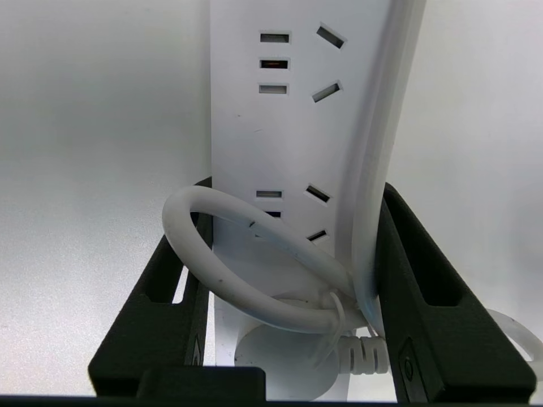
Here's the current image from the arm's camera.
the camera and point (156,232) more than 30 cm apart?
no
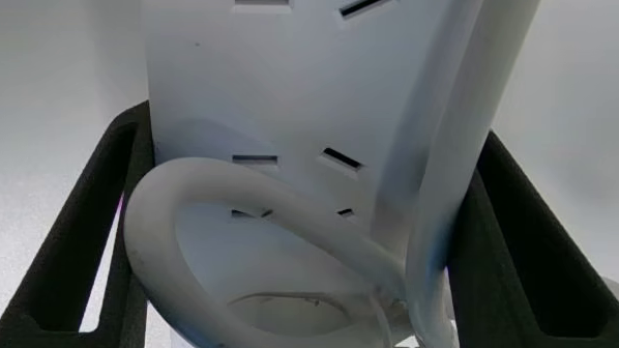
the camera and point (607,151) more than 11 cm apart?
yes
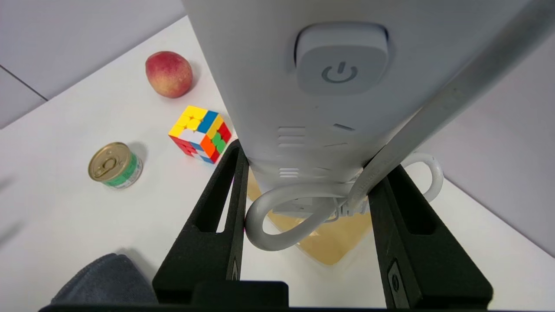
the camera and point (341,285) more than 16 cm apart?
yes
